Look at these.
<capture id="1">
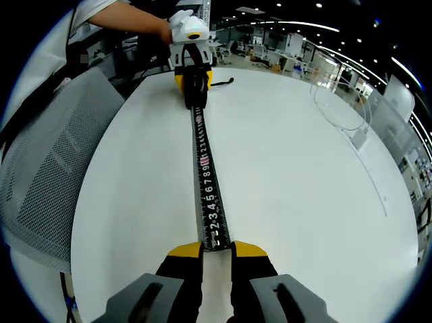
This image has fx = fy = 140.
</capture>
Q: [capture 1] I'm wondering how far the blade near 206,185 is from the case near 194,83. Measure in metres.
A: 0.194
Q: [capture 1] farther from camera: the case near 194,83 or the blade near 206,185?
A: case
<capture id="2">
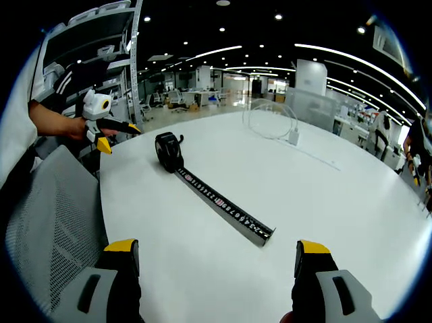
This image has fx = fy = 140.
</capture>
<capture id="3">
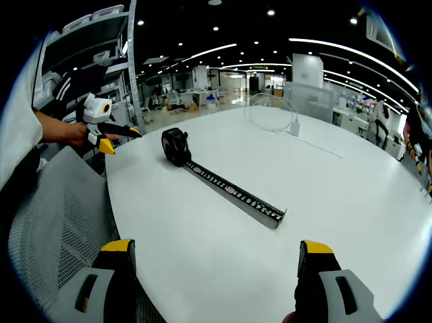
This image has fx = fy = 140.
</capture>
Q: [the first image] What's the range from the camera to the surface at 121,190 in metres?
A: 0.154
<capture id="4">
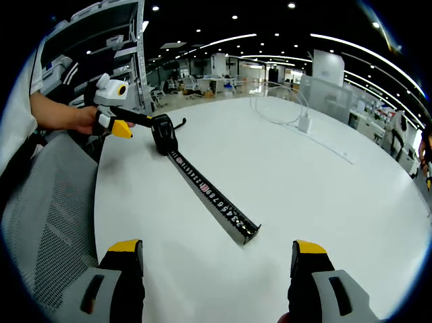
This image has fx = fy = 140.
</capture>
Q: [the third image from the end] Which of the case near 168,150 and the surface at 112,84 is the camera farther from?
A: surface at 112,84
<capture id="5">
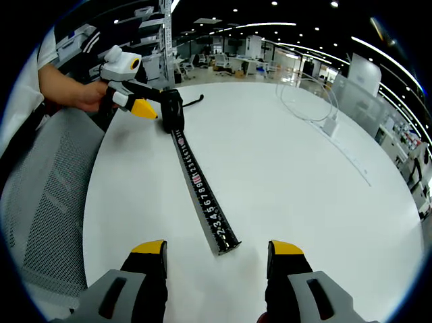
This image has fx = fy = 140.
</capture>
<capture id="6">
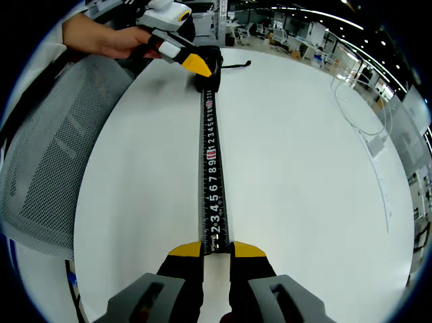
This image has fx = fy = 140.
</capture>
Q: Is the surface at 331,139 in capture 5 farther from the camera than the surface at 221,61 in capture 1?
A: Nope.
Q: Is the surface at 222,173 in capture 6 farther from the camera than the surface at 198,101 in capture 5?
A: Nope.
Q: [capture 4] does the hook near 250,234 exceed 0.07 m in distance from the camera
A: Yep.
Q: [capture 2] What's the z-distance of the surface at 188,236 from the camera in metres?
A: 0.191
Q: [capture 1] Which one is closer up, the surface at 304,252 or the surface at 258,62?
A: surface at 304,252
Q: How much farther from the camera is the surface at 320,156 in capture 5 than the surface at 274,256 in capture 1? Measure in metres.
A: 0.136
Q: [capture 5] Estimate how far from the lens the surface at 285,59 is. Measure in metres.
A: 3.529
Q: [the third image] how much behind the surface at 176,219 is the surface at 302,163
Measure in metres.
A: 0.109
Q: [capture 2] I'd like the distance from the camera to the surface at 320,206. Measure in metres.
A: 0.228
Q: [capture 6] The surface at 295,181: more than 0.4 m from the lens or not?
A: Nope.
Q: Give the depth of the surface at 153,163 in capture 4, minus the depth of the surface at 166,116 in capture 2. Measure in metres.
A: -3.293
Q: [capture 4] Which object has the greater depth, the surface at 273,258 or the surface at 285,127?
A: surface at 285,127
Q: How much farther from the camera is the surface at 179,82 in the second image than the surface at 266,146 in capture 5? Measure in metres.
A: 4.520
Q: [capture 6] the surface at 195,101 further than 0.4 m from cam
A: Nope.
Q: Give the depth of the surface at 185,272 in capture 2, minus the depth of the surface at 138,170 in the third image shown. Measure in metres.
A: -0.188
